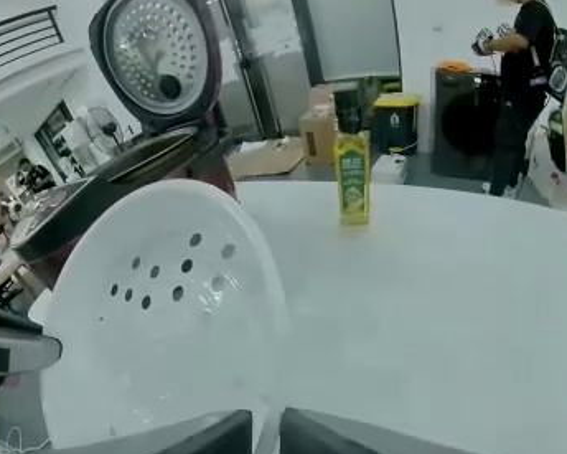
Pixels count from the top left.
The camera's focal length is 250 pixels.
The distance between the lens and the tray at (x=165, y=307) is 15 centimeters.
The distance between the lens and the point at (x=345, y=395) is 20 centimeters.
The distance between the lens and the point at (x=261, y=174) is 274 centimeters.
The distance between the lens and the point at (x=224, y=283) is 14 centimeters.
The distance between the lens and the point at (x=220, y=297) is 14 centimeters.
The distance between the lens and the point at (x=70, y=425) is 11 centimeters.
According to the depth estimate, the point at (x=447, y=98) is 170 centimeters from the camera.
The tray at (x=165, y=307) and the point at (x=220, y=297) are 4 centimeters apart.
